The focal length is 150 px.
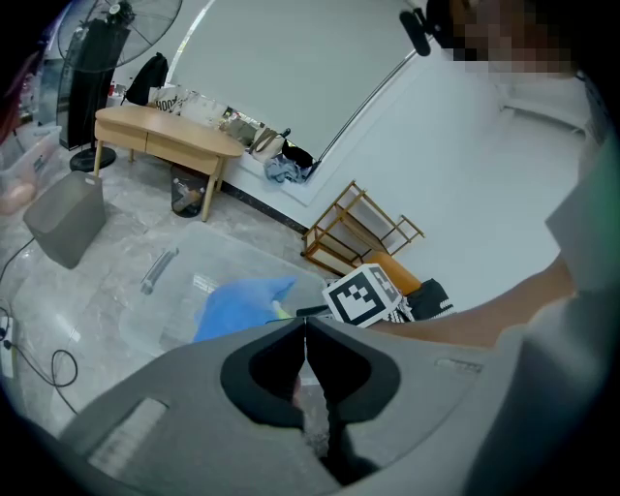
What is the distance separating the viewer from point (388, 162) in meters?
1.02

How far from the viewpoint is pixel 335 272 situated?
1327 mm

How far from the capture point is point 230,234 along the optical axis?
912 mm

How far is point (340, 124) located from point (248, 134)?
2.379 ft

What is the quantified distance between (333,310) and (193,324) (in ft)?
2.05

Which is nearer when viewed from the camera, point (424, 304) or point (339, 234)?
point (424, 304)

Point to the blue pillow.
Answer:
[242, 305]

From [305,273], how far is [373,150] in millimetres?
1059

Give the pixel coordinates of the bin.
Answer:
[145, 292]

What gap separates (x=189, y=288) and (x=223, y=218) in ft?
1.97

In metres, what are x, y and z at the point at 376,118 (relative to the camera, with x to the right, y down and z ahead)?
(0.489, -0.934, 0.823)

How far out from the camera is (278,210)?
1.29 metres

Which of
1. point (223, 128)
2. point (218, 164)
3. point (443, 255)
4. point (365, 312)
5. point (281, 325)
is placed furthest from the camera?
point (443, 255)

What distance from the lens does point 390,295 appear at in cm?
16.0

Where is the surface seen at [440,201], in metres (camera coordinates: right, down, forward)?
(1.329, -0.450, 1.176)

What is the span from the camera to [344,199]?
1.23m

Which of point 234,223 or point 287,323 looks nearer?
point 287,323

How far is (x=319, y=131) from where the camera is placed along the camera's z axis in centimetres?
101.2

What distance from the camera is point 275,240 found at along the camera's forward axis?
45.65 inches
